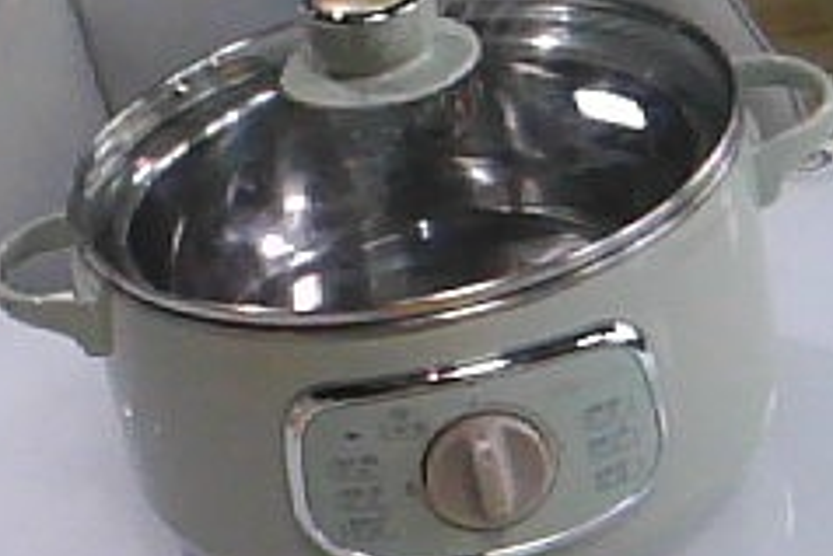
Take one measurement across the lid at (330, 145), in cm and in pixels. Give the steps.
True size ≈ 23.5 cm
Endpoints: (92, 145), (733, 145)
Size in the image = 733 - 92 = 641 px
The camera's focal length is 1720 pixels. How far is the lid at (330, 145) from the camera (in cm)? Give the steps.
Distance from the camera = focal length · true size / size in the image = 1720 · 23.5 / 641 = 63.1 cm
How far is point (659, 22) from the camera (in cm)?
63.6
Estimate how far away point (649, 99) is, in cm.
60.6
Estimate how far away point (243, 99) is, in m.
0.653
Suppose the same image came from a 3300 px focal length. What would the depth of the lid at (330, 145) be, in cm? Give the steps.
Distance from the camera = focal length · true size / size in the image = 3300 · 23.5 / 641 = 121.0 cm
